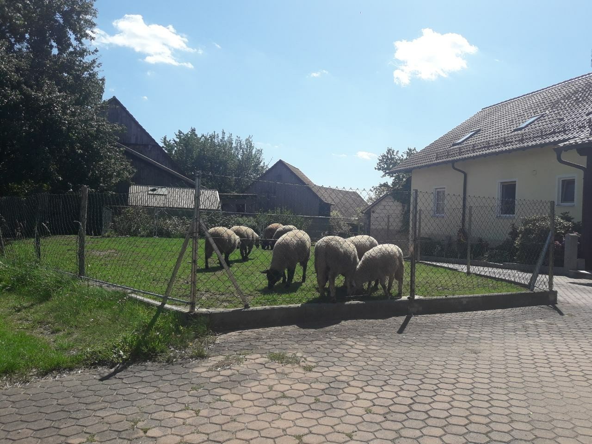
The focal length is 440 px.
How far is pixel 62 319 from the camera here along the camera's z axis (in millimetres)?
5746

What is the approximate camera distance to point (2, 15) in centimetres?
1998

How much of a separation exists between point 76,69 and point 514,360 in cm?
2515

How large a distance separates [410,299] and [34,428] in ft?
16.7

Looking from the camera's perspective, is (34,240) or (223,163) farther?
(223,163)

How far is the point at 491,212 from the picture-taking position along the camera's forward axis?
16781 millimetres

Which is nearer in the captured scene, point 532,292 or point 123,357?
point 123,357

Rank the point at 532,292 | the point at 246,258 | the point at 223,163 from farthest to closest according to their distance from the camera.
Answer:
the point at 223,163, the point at 246,258, the point at 532,292

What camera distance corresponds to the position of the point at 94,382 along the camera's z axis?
161 inches

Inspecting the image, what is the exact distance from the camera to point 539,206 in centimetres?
1418

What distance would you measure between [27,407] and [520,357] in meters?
4.85

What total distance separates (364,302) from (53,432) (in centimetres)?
431

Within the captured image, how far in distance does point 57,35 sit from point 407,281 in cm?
2350

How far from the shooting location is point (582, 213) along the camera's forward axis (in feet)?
40.8

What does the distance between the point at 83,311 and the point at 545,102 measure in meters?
19.4

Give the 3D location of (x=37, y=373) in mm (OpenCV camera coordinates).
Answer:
(-2490, 1462, 4219)

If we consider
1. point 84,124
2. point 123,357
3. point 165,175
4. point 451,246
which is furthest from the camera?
point 165,175

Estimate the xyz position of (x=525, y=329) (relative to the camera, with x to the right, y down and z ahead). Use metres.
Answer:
(3.21, 1.50, 6.12)

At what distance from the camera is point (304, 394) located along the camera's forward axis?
380cm

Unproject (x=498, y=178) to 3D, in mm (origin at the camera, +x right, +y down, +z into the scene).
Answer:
(7742, -1651, 16734)

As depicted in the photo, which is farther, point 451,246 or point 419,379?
point 451,246

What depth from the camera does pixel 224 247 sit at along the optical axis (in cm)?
1183

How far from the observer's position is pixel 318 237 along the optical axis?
11656 millimetres
